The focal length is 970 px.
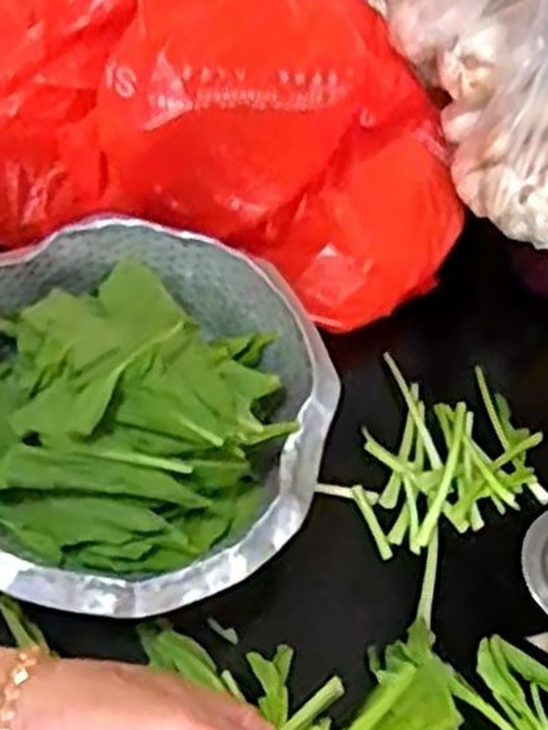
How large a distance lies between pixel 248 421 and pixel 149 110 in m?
0.175

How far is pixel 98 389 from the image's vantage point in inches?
20.85

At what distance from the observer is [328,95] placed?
0.571 metres

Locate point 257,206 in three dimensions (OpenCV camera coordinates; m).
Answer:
(-0.011, -0.101, 0.634)

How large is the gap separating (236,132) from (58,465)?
213mm

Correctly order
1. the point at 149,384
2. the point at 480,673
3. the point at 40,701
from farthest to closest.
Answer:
the point at 480,673
the point at 149,384
the point at 40,701

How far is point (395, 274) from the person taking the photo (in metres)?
0.668

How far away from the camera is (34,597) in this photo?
19.95 inches

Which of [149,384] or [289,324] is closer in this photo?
[149,384]

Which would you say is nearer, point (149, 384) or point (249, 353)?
point (149, 384)

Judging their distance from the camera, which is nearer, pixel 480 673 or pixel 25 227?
pixel 480 673

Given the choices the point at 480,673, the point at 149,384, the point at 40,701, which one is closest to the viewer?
the point at 40,701

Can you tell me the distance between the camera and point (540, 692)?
57.8cm

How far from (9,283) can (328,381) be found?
0.207 m

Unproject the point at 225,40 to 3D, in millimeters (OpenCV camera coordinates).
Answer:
(-25, -169, 527)

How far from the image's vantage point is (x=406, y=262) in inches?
26.41

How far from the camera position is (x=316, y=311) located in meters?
0.667

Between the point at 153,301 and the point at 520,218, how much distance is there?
0.235 metres

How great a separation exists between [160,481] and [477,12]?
34.9 cm

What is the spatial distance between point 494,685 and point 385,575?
0.094 meters

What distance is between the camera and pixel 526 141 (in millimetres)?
607

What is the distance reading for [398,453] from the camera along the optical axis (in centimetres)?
65.6

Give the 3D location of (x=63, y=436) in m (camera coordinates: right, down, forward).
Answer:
(-0.116, 0.040, 0.537)
